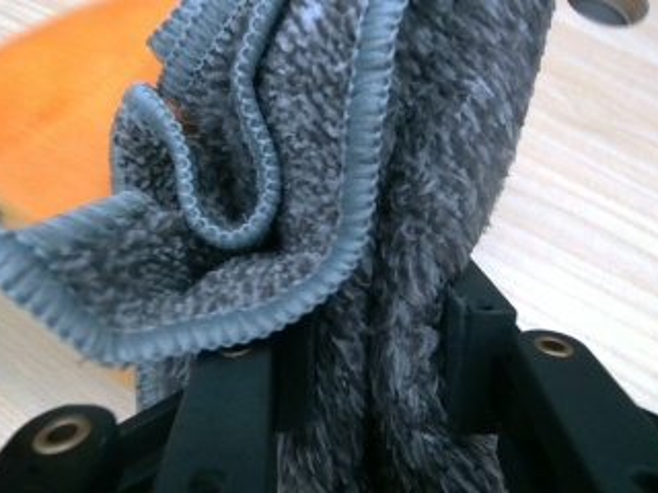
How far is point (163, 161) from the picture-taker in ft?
0.295

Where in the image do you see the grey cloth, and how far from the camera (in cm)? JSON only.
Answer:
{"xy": [325, 175], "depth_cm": 7.8}

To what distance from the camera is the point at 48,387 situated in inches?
6.59

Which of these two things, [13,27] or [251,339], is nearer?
[251,339]

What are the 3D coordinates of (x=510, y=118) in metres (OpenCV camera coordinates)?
(0.032, -0.023, 0.079)

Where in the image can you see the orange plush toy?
(25,114)

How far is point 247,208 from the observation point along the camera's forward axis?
90 millimetres

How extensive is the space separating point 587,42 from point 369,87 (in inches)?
9.82

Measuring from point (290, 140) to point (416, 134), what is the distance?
2.3cm

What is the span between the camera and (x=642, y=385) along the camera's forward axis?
17.7 centimetres

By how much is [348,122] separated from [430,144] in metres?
0.016

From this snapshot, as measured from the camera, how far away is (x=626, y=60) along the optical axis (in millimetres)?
251

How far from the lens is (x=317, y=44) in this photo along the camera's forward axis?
75 mm

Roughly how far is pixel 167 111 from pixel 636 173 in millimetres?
226

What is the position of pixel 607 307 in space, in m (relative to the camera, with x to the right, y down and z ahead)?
(0.119, 0.026, 0.190)

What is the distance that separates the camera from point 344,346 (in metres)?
0.086

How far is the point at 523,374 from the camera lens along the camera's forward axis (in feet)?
0.223

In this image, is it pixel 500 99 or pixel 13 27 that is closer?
pixel 500 99
